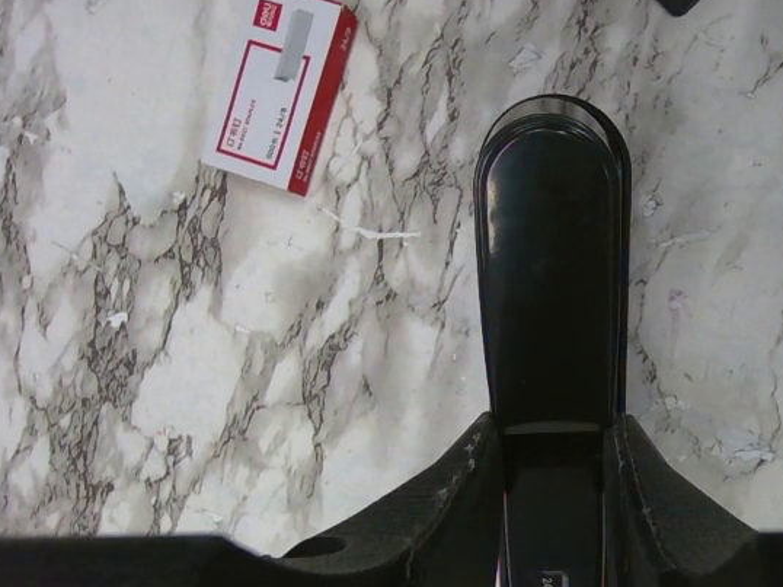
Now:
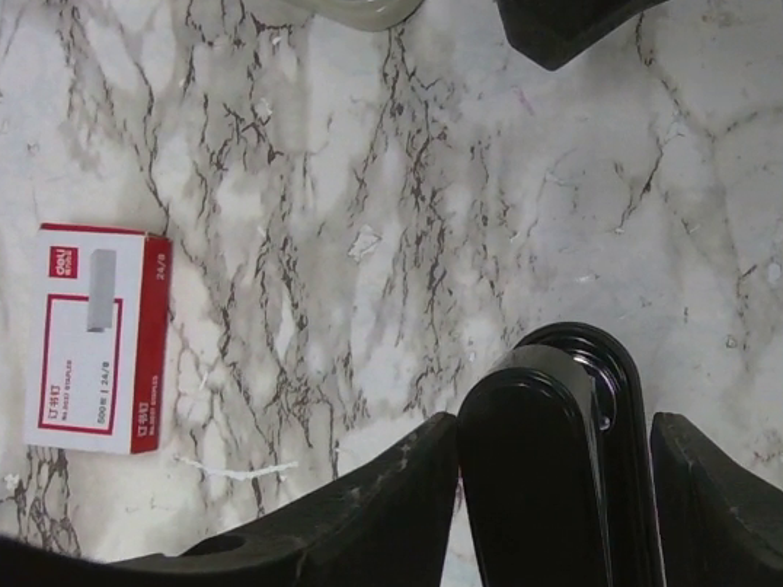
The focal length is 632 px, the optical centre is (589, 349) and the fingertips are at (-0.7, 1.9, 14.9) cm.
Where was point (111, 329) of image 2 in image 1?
[294, 81]
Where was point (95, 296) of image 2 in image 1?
[287, 49]
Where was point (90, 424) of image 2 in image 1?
[260, 157]
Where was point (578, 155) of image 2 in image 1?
[731, 21]
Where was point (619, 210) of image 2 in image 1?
[754, 77]
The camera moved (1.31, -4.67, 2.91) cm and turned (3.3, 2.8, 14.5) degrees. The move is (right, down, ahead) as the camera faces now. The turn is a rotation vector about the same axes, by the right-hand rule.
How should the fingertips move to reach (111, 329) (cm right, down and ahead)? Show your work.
Same point in image 1: (294, 81)
Lens distortion: small
Corrected for the turn = (294, 81) rotated by (-3.3, -2.8, -14.5) degrees = (208, 202)
Parallax in y = 202 - 329 = -127 px
Pixels from centre = 202 - 349 = -147 px
Depth = (focal length × move down - pixels from centre × move ahead) / parallax = (632 × (-4.67) - (-147) × 2.91) / (-127) = (-2951.44 - (-427.77)) / (-127) = -2523.67 / (-127) = 19.9 cm
Right of the camera ≈ -15.3 cm
Down from the camera ≈ -0.6 cm
From the fingertips = (right, down, depth) - fingertips = (-15.3, -0.6, 19.9) - (-0.7, 1.9, 14.9) = (-14.6, -2.5, 5.0) cm
Between the fingers? no
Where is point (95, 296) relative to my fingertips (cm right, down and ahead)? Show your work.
Same point in image 1: (287, 49)
Lens distortion: small
Corrected for the turn = (287, 49) rotated by (-3.3, -2.8, -14.5) degrees = (193, 173)
Parallax in y = 173 - 296 = -123 px
Pixels from centre = 173 - 349 = -176 px
Depth = (focal length × move down - pixels from centre × move ahead) / parallax = (632 × (-4.67) - (-176) × 2.91) / (-123) = (-2951.44 - (-512.16)) / (-123) = -2439.28 / (-123) = 19.8 cm
Right of the camera ≈ -15.7 cm
Down from the camera ≈ -1.7 cm
From the fingertips = (right, down, depth) - fingertips = (-15.7, -1.7, 19.8) - (-0.7, 1.9, 14.9) = (-15.0, -3.6, 4.9) cm
Between the fingers? no
